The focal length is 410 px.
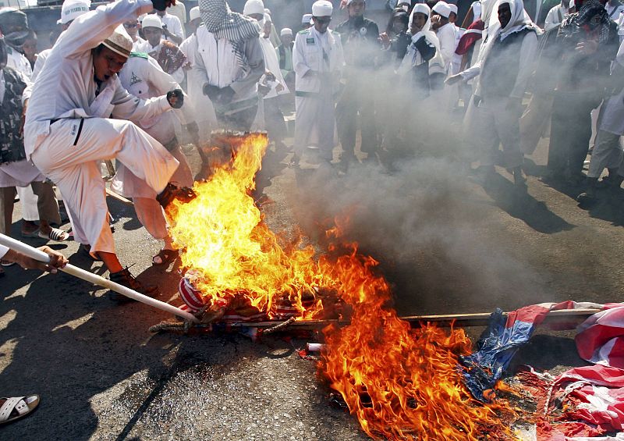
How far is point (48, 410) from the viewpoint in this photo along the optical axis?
9.86 ft

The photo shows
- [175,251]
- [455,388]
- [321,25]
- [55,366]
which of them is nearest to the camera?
[455,388]

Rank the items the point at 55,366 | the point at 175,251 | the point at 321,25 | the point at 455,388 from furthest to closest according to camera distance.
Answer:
1. the point at 321,25
2. the point at 175,251
3. the point at 55,366
4. the point at 455,388

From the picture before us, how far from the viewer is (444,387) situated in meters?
2.91

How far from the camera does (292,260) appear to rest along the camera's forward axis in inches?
164

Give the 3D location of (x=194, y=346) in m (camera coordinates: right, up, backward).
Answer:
(-1.02, -1.09, -3.59)

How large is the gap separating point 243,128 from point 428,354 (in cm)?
527

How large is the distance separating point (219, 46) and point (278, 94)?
3.61 metres

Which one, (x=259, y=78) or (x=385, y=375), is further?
(x=259, y=78)

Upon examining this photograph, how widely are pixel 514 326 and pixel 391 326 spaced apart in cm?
97

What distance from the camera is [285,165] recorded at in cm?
849

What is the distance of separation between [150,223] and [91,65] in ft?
6.09

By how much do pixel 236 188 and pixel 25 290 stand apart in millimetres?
2608

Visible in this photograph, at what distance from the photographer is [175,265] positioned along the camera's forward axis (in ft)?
16.5

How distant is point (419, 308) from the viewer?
395cm

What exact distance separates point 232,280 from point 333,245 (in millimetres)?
1641

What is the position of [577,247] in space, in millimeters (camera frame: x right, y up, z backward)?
(3133, -322, -4875)

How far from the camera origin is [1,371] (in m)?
3.43

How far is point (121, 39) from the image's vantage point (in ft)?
12.4

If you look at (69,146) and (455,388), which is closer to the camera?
(455,388)

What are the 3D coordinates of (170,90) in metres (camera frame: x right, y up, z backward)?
(-1.66, 1.53, -4.86)

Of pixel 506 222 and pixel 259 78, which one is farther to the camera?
pixel 259 78

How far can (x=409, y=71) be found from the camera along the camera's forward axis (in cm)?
851
